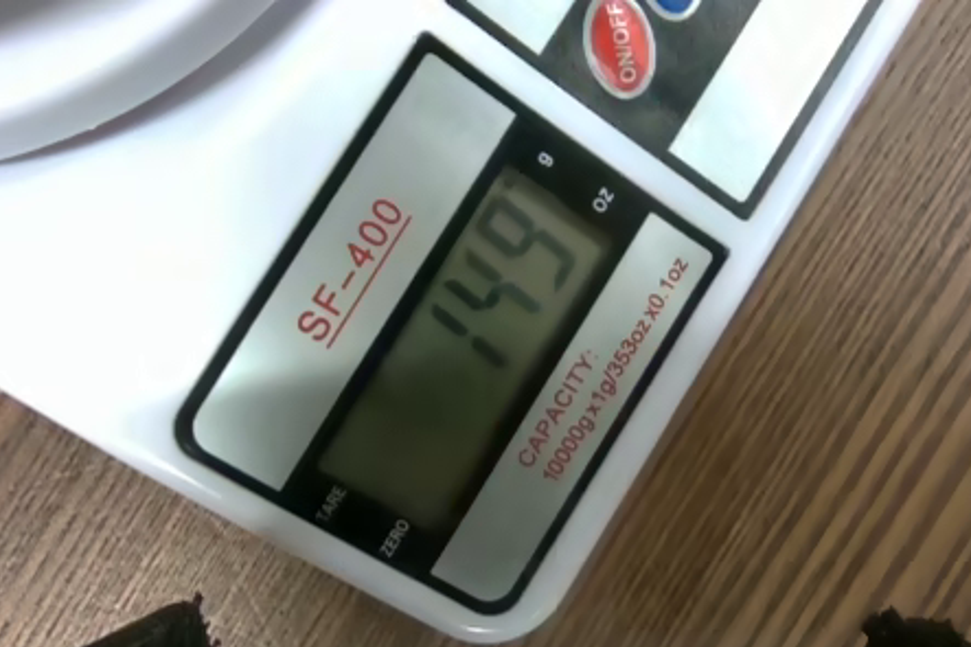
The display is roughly 19 millimetres across.
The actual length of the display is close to 51 millimetres.
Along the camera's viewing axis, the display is 104 millimetres out.
